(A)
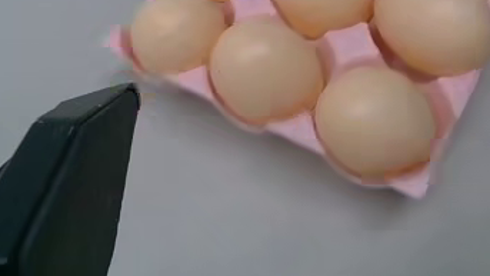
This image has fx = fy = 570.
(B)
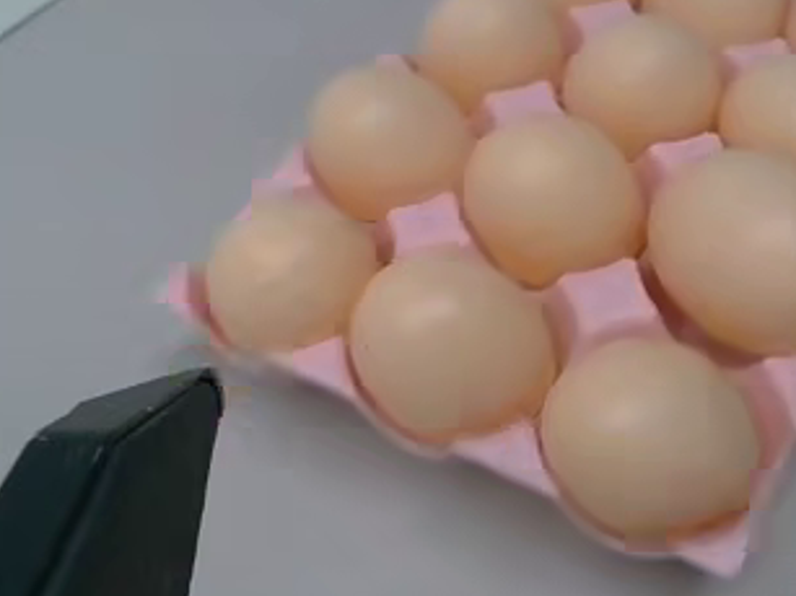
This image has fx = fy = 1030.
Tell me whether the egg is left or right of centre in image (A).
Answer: right
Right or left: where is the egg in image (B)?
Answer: right
